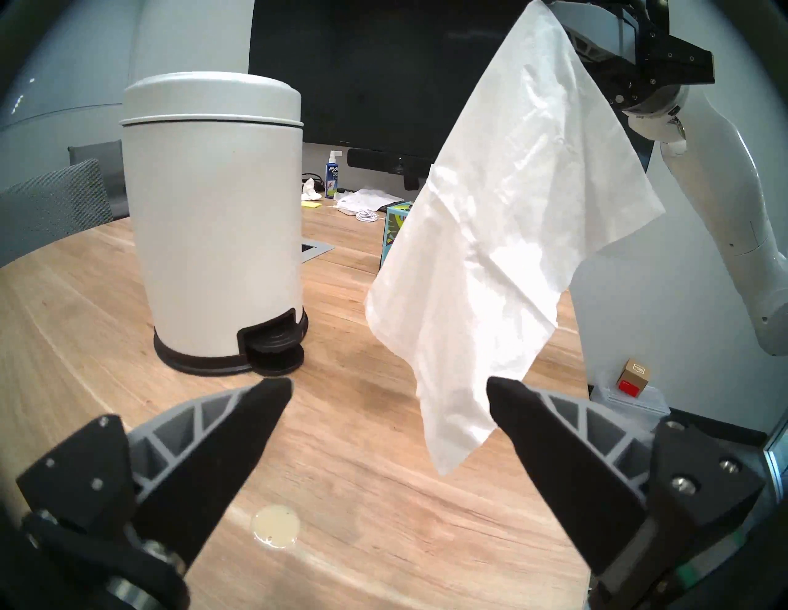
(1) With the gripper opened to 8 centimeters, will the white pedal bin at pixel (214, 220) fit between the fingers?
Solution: no
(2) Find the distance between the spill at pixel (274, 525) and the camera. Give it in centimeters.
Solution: 17.9 centimeters
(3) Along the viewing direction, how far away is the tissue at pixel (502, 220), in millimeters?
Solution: 141 millimeters
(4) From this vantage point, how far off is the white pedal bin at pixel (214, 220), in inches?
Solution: 9.0 inches
